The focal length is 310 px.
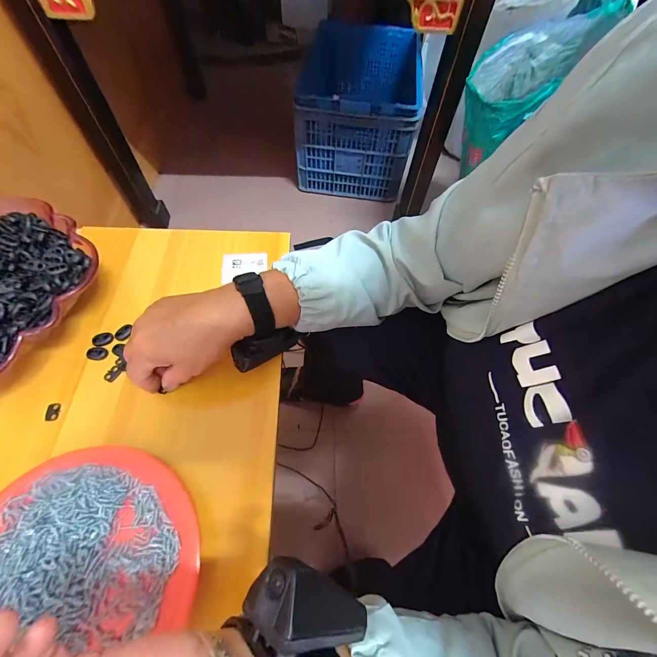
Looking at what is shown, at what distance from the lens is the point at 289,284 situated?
12.36 inches

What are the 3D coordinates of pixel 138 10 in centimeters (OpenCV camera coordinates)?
(-61.8, -103.2, 101.8)

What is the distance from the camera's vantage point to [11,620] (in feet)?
0.45

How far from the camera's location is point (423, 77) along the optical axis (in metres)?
1.15

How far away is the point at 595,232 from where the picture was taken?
14.1 cm

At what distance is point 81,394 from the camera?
0.34 metres

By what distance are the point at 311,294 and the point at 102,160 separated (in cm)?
95.8

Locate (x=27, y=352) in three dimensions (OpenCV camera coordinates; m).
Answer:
(-0.333, 0.027, 0.347)

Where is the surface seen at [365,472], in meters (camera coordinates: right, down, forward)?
(0.085, 0.332, 0.725)

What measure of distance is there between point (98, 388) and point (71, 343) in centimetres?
7.0

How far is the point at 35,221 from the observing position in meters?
0.38

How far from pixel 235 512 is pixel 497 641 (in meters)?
0.22

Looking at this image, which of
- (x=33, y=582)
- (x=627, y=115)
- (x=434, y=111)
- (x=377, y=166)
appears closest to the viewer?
(x=627, y=115)

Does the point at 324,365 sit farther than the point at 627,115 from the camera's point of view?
Yes

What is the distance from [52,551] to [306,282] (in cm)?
31.0

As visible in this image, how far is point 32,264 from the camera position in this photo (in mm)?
364

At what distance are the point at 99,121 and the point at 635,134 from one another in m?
1.08

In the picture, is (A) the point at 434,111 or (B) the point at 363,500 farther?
(A) the point at 434,111

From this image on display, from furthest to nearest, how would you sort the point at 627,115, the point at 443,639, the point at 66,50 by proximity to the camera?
the point at 66,50
the point at 443,639
the point at 627,115

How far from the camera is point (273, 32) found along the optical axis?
1.56m

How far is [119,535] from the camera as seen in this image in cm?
27.5

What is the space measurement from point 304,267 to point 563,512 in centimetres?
26.5

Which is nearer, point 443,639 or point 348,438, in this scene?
point 443,639
